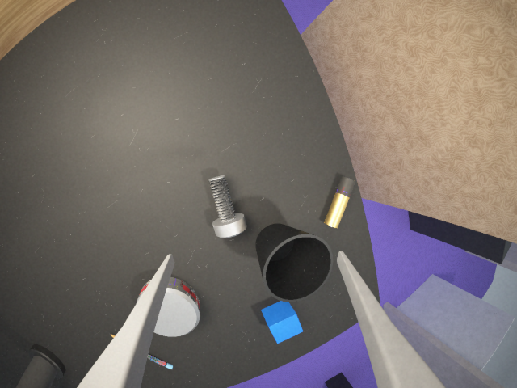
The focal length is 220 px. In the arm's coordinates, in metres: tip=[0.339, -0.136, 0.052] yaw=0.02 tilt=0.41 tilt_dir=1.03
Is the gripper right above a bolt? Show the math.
Bolt: at (225, 210)
Where the gripper would land: (227, 206)
Gap right in the image ≈ -0.002 m
Gap up in the image ≈ -0.004 m
Image right, in the arm's axes = (cos(yaw), sin(yaw)) = (cos(0.02), sin(0.02)) = (1.000, 0.020)
Image up, in the arm's axes = (-sin(yaw), cos(yaw)) = (-0.020, 1.000)
Move = gap right · image right + gap up · image up = -0.002 · (1.000, 0.020) + (-0.004) · (-0.020, 1.000) = (-0.002, -0.004) m
New position = tip + move = (0.339, -0.136) + (-0.002, -0.004) = (0.337, -0.140) m
Length of the move = √((-0.002)² + (-0.004)²) = 0.004 m
Lined up (within 0.02 m)? 0.004 < 0.02, so yes
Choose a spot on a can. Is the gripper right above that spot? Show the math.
Can: at (177, 309)
Where the gripper would land: (227, 206)
Gap right in the image ≈ -0.074 m
Gap up in the image ≈ -0.126 m
Image right, in the arm's axes = (cos(yaw), sin(yaw)) = (cos(0.02), sin(0.02)) = (1.000, 0.020)
Image up, in the arm's axes = (-sin(yaw), cos(yaw)) = (-0.020, 1.000)
Move = gap right · image right + gap up · image up = -0.074 · (1.000, 0.020) + (-0.126) · (-0.020, 1.000) = (-0.071, -0.127) m
New position = tip + move = (0.339, -0.136) + (-0.071, -0.127) = (0.268, -0.263) m
Length of the move = √((-0.071)² + (-0.127)²) = 0.145 m
Lined up (within 0.02 m)? 0.145 ≥ 0.02, so no
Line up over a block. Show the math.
Block: at (282, 321)
Where the gripper would land: (227, 206)
Gap right in the image ≈ 0.062 m
Gap up in the image ≈ -0.162 m
Image right, in the arm's axes = (cos(yaw), sin(yaw)) = (cos(0.02), sin(0.02)) = (1.000, 0.020)
Image up, in the arm's axes = (-sin(yaw), cos(yaw)) = (-0.020, 1.000)
Move = gap right · image right + gap up · image up = 0.062 · (1.000, 0.020) + (-0.162) · (-0.020, 1.000) = (0.065, -0.161) m
New position = tip + move = (0.339, -0.136) + (0.065, -0.161) = (0.404, -0.297) m
Length of the move = √(0.065² + (-0.161)²) = 0.174 m
Lined up already (within 0.02 m)? 0.174 ≥ 0.02, so no
